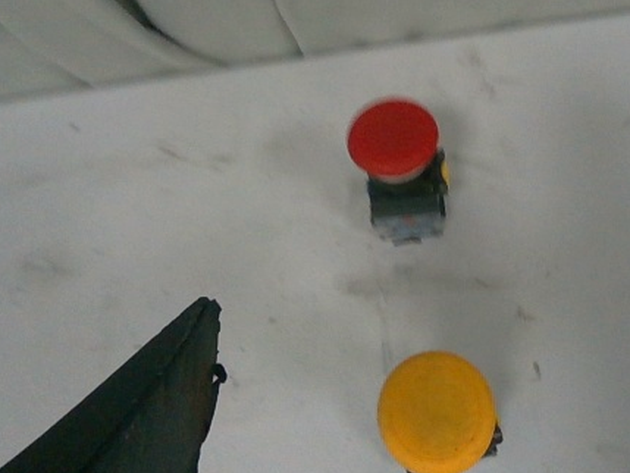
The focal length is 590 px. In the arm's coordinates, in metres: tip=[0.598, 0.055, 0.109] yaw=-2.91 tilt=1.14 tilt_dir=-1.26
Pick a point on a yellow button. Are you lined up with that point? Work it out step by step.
Yellow button: at (438, 412)
Going straight down, the gripper lands at: (459, 425)
Gap right in the image ≈ -0.006 m
Gap up in the image ≈ 0.004 m
Image right, in the arm's axes = (cos(yaw), sin(yaw)) = (cos(-2.91), sin(-2.91)) = (-0.973, -0.230)
Image up, in the arm's axes = (-sin(yaw), cos(yaw)) = (0.230, -0.973)
Move = gap right × image right + gap up × image up = -0.006 × (-0.973, -0.230) + 0.004 × (0.230, -0.973) = (0.007, -0.003) m
Target = tip + move = (0.598, 0.055) + (0.007, -0.003) = (0.605, 0.052) m
Length of the move = √(0.007² + (-0.003)²) = 0.008 m
Lined up (within 0.02 m)? 0.008 < 0.02, so yes
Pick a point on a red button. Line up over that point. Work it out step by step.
Red button: at (397, 166)
Going straight down, the gripper lands at: (459, 425)
Gap right in the image ≈ -0.019 m
Gap up in the image ≈ 0.096 m
Image right, in the arm's axes = (cos(yaw), sin(yaw)) = (cos(-2.91), sin(-2.91)) = (-0.973, -0.230)
Image up, in the arm's axes = (-sin(yaw), cos(yaw)) = (0.230, -0.973)
Move = gap right × image right + gap up × image up = -0.019 × (-0.973, -0.230) + 0.096 × (0.230, -0.973) = (0.041, -0.089) m
Target = tip + move = (0.598, 0.055) + (0.041, -0.089) = (0.639, -0.034) m
Length of the move = √(0.041² + (-0.089)²) = 0.098 m
Lined up to begin with (within 0.02 m)? 0.098 ≥ 0.02, so no
